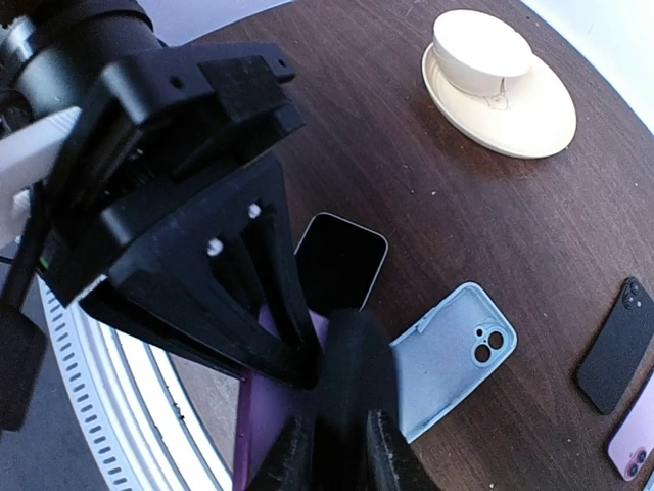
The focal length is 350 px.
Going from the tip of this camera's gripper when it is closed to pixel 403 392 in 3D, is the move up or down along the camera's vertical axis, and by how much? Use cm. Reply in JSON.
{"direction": "down", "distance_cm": 6.6}

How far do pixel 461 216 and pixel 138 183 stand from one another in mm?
295

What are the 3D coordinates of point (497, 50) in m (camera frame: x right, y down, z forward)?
(0.177, -0.205, 0.303)

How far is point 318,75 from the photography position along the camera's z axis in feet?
1.219

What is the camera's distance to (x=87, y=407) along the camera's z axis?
0.249 metres

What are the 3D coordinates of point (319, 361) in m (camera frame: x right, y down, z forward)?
(-0.004, 0.042, 0.119)

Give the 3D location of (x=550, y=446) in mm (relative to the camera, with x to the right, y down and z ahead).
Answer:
(204, 190, 240)

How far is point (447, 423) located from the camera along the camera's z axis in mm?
253

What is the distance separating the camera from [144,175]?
0.232 feet

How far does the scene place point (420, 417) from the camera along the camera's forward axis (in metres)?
0.252

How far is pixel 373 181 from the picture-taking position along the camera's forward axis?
12.78 inches

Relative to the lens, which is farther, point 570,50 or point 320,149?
point 570,50

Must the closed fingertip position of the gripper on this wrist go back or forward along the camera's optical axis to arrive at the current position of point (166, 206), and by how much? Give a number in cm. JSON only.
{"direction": "back", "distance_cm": 2.3}

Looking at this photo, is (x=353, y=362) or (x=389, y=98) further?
(x=389, y=98)

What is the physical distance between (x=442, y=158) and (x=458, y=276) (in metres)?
0.123

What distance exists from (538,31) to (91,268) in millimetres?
635

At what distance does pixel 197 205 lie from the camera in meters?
0.078

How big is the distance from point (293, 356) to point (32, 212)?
0.290 feet

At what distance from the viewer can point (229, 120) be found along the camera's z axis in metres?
0.064

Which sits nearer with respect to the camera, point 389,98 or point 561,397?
point 561,397

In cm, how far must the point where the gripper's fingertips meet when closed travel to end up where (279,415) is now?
2.2

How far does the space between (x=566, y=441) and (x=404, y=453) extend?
30.2 centimetres

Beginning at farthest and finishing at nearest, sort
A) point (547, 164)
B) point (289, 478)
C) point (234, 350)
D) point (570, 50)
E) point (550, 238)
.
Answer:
point (570, 50)
point (547, 164)
point (550, 238)
point (234, 350)
point (289, 478)

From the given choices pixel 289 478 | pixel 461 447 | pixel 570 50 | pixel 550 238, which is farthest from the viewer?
pixel 570 50

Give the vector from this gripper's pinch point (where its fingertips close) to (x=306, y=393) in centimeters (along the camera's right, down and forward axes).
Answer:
(-1.1, -0.1, 2.3)

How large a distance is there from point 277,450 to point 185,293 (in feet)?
0.146

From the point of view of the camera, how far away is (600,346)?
264mm
